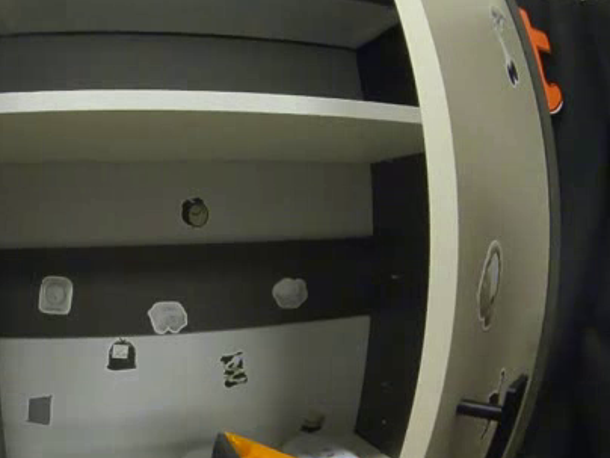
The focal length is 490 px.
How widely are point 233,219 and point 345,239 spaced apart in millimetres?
166

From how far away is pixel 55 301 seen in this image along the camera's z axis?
1.617 ft

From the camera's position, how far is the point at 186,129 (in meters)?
0.372

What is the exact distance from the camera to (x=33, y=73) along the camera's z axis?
47.5 centimetres

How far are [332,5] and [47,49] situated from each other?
1.122 feet

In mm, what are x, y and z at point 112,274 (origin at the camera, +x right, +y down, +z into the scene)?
(-221, 61, 525)

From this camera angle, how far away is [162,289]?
55.3 centimetres

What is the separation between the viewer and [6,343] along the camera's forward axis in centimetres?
46.4

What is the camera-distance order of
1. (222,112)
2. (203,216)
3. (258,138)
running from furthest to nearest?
1. (203,216)
2. (258,138)
3. (222,112)

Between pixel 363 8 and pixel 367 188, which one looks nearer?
pixel 363 8

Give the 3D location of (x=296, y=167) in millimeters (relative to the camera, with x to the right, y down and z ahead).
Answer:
(-9, -91, 639)

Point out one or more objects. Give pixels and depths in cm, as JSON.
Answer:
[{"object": "shoe cabinet", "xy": [183, 118], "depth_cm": 33.4}]

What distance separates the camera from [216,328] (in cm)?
58.5

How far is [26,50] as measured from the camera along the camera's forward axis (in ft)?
1.538

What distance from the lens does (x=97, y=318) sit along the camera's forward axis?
51.6cm

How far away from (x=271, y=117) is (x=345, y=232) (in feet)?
1.114

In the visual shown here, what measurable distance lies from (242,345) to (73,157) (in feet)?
1.101

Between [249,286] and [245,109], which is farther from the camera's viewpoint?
[249,286]
